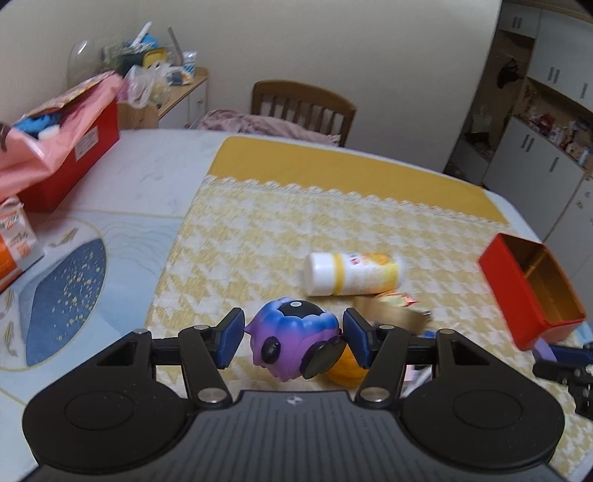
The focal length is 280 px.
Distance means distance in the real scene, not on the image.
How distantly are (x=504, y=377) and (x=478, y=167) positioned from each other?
3108 mm

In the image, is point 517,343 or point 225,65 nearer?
point 517,343

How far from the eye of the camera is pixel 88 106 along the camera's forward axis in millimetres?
312

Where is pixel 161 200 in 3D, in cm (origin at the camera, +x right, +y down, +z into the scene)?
(-19.6, -7.0, 37.4)

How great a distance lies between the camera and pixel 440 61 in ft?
3.12

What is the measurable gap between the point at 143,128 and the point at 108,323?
0.52m

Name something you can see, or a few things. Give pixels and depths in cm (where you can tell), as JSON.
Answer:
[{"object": "red tin", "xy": [534, 289]}, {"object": "white-capped bottle", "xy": [352, 273], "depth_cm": 27.6}]

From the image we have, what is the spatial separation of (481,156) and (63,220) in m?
3.18

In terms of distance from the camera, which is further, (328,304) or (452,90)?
(452,90)

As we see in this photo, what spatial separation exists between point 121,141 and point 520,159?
9.115 feet

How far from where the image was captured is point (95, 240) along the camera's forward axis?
0.30 meters

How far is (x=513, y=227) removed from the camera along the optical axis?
531 millimetres

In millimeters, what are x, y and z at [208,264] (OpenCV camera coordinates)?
(-97, 19, 303)

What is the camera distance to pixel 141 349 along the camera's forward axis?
0.08 meters

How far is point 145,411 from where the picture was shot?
0.05m

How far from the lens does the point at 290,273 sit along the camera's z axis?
1.036ft

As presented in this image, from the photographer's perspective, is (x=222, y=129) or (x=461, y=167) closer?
(x=222, y=129)

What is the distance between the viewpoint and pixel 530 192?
169.3 centimetres
